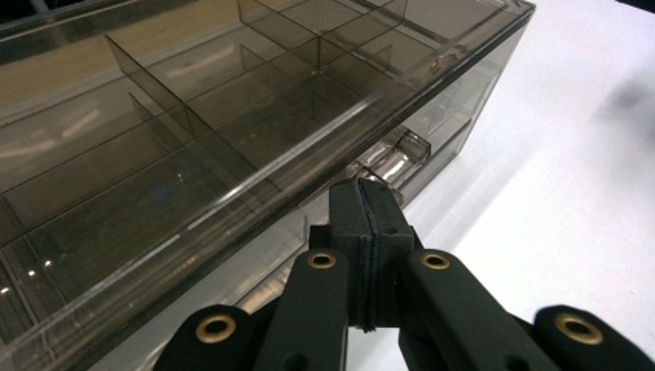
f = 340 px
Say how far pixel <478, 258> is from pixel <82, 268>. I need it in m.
about 0.216 m
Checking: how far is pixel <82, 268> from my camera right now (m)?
about 0.171 m
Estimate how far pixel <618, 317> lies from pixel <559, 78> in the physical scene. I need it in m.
about 0.224 m
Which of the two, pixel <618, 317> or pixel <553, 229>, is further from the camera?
pixel <553, 229>
